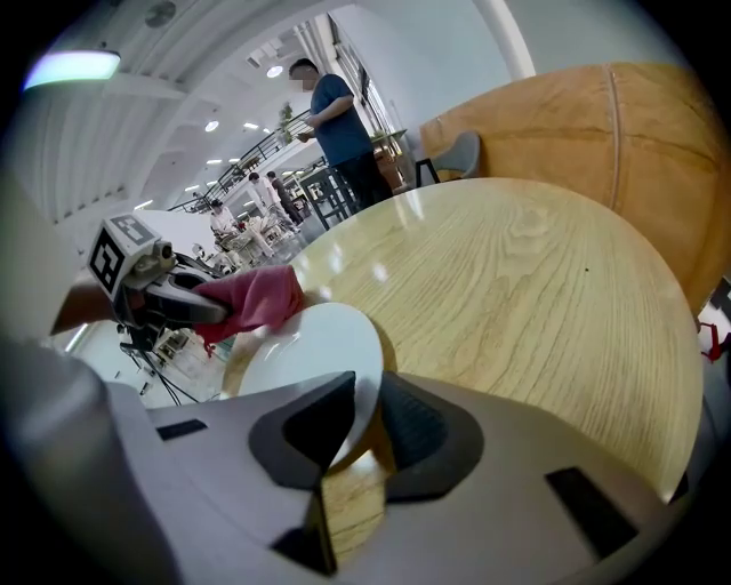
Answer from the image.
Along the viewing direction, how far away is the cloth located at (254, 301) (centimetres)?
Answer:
About 18.4 cm.
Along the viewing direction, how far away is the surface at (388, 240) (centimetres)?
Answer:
About 25.3 cm.
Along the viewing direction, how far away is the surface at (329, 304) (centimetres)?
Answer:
About 16.0 cm.
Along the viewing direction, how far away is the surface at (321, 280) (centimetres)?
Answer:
About 24.9 cm.
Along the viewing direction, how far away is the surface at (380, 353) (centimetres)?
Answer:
About 12.1 cm.
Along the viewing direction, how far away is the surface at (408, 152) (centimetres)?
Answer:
About 162.7 cm.
